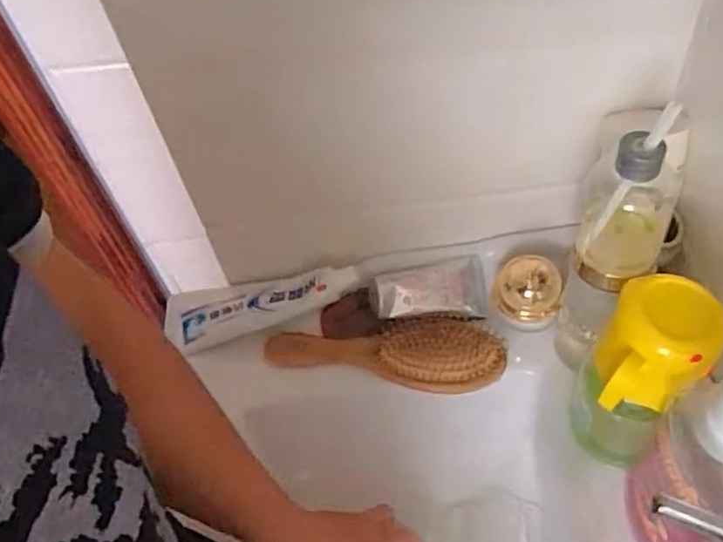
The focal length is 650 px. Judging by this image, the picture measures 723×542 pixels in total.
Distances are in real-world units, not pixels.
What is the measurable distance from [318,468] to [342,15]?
39.6 centimetres

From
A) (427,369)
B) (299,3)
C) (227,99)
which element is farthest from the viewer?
(427,369)

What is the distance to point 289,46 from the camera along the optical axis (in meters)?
0.488

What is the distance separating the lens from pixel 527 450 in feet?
1.976

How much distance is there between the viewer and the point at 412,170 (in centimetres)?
57.7

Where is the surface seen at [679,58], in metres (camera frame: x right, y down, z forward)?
(0.245, -0.163, 0.481)

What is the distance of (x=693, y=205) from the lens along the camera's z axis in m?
0.521

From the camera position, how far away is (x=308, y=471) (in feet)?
2.023

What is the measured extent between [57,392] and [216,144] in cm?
33.6

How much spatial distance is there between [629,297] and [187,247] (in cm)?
78.7

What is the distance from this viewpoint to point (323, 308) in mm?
624

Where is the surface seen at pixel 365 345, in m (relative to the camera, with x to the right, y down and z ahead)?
(0.006, 0.070, 0.607)

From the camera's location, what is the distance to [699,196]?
1.689 ft

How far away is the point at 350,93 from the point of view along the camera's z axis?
1.709ft

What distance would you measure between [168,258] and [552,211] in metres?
0.670

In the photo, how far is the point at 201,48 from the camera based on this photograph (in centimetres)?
48.9

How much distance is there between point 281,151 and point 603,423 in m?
0.343

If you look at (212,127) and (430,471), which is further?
(430,471)

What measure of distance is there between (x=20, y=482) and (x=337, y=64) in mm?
374

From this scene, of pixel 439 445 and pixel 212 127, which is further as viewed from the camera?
pixel 439 445

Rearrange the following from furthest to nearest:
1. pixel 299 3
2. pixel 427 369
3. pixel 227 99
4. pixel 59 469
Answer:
1. pixel 427 369
2. pixel 227 99
3. pixel 299 3
4. pixel 59 469

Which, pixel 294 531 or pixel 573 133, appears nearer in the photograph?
pixel 294 531

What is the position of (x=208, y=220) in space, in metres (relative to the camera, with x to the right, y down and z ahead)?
(-0.132, -0.044, 0.594)
